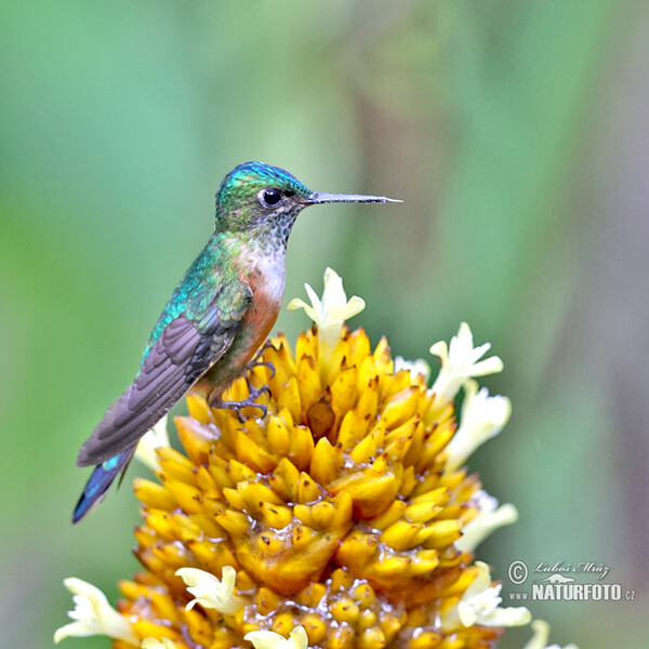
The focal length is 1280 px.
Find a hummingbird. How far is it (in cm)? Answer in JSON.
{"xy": [209, 315], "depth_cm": 22.7}
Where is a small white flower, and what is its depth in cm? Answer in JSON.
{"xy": [329, 309], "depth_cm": 24.3}
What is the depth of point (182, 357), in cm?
22.7
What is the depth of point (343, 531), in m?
0.231
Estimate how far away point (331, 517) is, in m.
0.228
